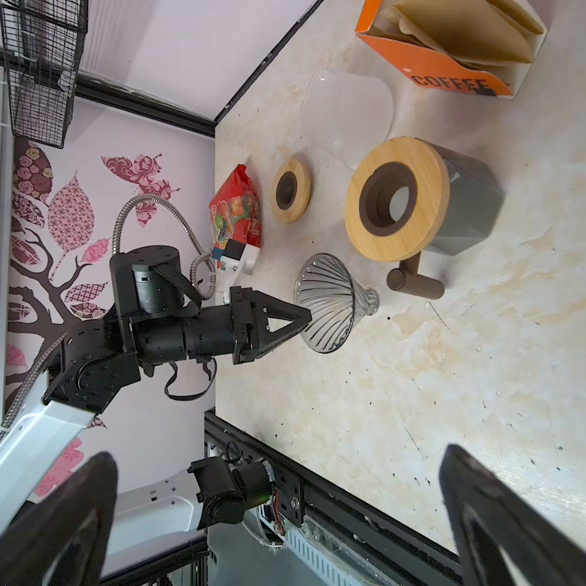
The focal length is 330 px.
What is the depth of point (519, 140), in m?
0.299
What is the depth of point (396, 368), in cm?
39.6
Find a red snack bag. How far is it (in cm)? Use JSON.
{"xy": [233, 206], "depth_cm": 66.7}
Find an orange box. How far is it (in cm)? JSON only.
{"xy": [425, 66], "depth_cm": 31.9}
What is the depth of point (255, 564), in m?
0.630
